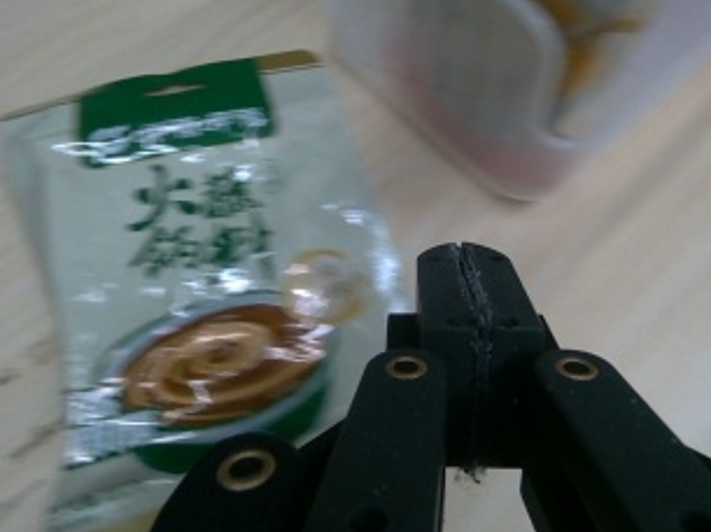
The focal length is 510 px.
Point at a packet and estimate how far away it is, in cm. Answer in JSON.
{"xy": [206, 232], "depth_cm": 18.0}
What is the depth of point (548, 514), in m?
0.069
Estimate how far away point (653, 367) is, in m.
0.186
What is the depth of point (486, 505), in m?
0.161
